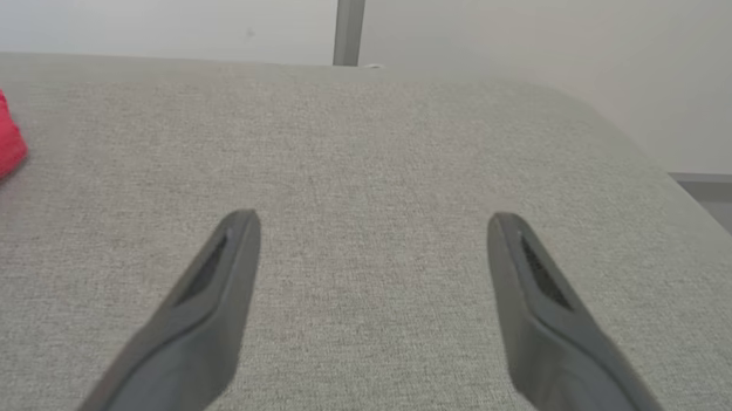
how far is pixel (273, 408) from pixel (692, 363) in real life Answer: about 0.187 m
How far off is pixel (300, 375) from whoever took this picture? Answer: about 0.224 m
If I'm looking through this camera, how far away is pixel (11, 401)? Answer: about 0.200 m
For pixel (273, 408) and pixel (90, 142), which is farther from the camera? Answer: pixel (90, 142)
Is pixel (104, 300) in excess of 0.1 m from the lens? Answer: yes
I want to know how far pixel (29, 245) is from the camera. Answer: about 0.253 m
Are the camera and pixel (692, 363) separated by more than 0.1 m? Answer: yes
